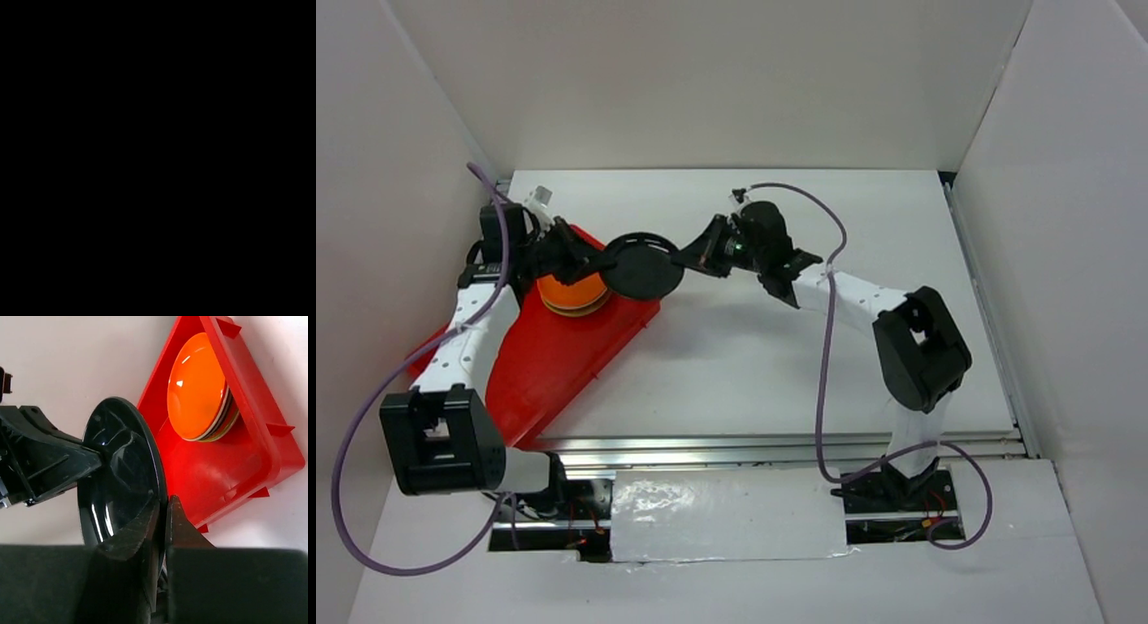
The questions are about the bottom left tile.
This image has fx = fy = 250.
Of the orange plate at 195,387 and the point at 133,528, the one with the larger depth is the orange plate at 195,387.
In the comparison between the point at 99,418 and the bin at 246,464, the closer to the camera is the point at 99,418.
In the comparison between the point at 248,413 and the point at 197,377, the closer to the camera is the point at 248,413.
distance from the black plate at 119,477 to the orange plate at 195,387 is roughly 9 inches
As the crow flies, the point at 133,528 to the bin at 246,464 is 11 inches.
